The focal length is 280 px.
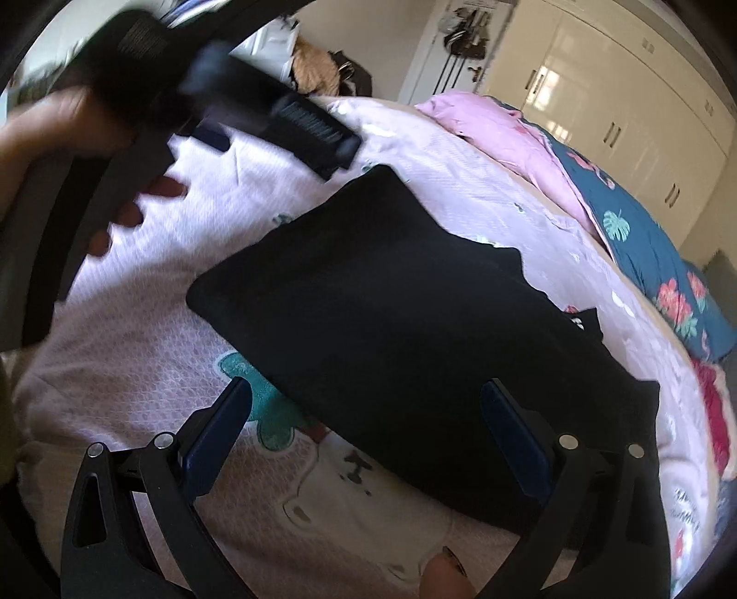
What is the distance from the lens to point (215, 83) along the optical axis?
0.195 feet

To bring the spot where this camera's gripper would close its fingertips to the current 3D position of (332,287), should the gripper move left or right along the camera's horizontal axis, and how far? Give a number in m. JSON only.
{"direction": "left", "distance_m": 0.021}

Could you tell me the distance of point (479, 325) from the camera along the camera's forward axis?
0.182 metres

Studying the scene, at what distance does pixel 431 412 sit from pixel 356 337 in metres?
0.056

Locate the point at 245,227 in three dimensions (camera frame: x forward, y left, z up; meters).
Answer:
(0.199, 0.094, 0.058)

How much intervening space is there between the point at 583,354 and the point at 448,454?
0.180 m

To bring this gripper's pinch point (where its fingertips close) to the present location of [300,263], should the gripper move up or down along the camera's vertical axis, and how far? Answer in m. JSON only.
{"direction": "up", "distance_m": 0.060}

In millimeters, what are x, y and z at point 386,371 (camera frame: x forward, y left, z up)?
(142, -10, -35)

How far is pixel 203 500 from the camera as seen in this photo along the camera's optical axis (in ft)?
0.261

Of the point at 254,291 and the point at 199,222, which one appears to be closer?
the point at 254,291

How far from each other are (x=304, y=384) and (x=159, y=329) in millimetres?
86

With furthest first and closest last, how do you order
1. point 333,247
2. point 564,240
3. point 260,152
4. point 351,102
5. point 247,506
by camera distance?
point 351,102
point 564,240
point 260,152
point 333,247
point 247,506

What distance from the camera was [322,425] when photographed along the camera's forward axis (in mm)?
123

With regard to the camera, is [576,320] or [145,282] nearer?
[145,282]

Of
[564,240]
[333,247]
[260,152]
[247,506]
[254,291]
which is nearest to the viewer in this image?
[247,506]

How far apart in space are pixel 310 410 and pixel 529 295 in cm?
21.0

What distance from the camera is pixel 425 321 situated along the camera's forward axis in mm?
170

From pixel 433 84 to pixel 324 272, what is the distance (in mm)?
3391

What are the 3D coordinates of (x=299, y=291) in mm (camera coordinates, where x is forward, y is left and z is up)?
(152, 37, 6)

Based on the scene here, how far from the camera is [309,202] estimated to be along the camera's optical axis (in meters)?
0.244

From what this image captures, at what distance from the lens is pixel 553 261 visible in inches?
14.07

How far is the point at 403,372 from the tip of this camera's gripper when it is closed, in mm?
24

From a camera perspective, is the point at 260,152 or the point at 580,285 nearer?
the point at 260,152

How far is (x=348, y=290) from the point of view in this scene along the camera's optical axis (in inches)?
6.50

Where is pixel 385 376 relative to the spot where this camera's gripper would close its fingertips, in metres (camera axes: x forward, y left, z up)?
(0.011, -0.009, -0.001)

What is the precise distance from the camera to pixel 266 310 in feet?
0.454

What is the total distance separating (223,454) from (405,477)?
0.079 meters
